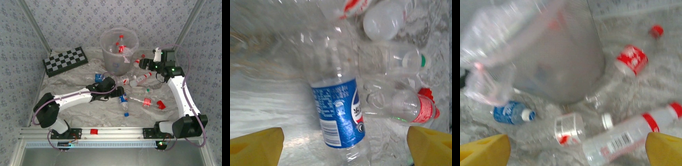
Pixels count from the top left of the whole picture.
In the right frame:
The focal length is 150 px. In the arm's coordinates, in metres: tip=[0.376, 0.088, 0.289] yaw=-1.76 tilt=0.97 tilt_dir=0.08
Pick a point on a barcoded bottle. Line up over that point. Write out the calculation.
Barcoded bottle: pixel (627, 139)
Going straight down, the gripper lands at: (622, 154)
Gap right in the image ≈ 0.013 m
Gap up in the image ≈ 0.024 m
Image right, in the arm's axes = (cos(yaw), sin(yaw)) = (cos(-1.76), sin(-1.76)) = (-0.188, -0.982)
Image up, in the arm's axes = (-sin(yaw), cos(yaw)) = (0.982, -0.188)
Move = gap right · image right + gap up · image up = 0.013 · (-0.188, -0.982) + 0.024 · (0.982, -0.188) = (0.021, -0.017) m
Goal = tip + move = (0.376, 0.088) + (0.021, -0.017) = (0.397, 0.071) m
Length of the move = √(0.021² + (-0.017)²) = 0.027 m
Already lined up (within 0.02 m)? 0.027 ≥ 0.02, so no
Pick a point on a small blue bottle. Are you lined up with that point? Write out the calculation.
Small blue bottle: pixel (511, 112)
Going straight down, the gripper lands at: (622, 154)
Gap right in the image ≈ -0.265 m
Gap up in the image ≈ 0.107 m
Image right, in the arm's axes = (cos(yaw), sin(yaw)) = (cos(-1.76), sin(-1.76)) = (-0.188, -0.982)
Image up, in the arm's axes = (-sin(yaw), cos(yaw)) = (0.982, -0.188)
Move = gap right · image right + gap up · image up = -0.265 · (-0.188, -0.982) + 0.107 · (0.982, -0.188) = (0.155, 0.240) m
Goal = tip + move = (0.376, 0.088) + (0.155, 0.240) = (0.531, 0.328) m
Length of the move = √(0.155² + 0.240²) = 0.286 m
Lined up (within 0.02 m)? 0.286 ≥ 0.02, so no
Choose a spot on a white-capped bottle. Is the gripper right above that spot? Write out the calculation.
White-capped bottle: pixel (571, 130)
Going straight down, the gripper lands at: (622, 154)
Gap right in the image ≈ -0.093 m
Gap up in the image ≈ 0.048 m
Image right, in the arm's axes = (cos(yaw), sin(yaw)) = (cos(-1.76), sin(-1.76)) = (-0.188, -0.982)
Image up, in the arm's axes = (-sin(yaw), cos(yaw)) = (0.982, -0.188)
Move = gap right · image right + gap up · image up = -0.093 · (-0.188, -0.982) + 0.048 · (0.982, -0.188) = (0.065, 0.082) m
Goal = tip + move = (0.376, 0.088) + (0.065, 0.082) = (0.441, 0.170) m
Length of the move = √(0.065² + 0.082²) = 0.105 m
Lined up (within 0.02 m)? 0.105 ≥ 0.02, so no
